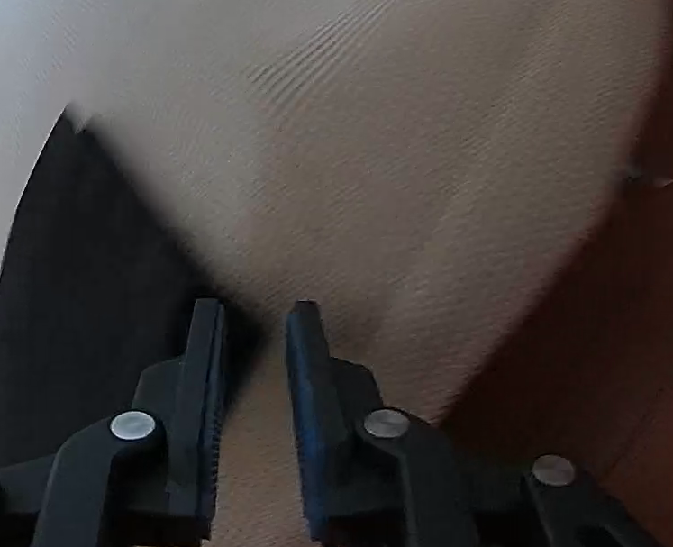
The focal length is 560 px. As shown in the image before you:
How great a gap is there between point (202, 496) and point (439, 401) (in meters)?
0.06

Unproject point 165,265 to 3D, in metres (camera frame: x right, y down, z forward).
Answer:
(-0.051, -0.002, 0.161)

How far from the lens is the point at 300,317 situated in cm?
11.6

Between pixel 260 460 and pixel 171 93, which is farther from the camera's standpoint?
pixel 171 93

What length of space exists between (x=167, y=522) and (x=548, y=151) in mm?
105

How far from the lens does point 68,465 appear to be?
0.231 feet

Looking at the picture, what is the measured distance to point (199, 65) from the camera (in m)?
0.17

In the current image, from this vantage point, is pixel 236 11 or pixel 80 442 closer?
pixel 80 442

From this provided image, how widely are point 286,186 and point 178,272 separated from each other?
0.04m

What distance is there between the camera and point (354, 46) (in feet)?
0.46

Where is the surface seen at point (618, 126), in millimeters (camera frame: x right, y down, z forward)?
(68, -31, 116)

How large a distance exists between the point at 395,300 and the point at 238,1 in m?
0.12

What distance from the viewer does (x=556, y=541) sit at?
0.06 meters

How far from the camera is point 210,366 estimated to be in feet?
0.33

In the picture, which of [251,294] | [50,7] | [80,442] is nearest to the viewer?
[80,442]

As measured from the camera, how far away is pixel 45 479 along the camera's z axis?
0.07 m

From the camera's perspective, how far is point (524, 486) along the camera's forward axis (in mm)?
77
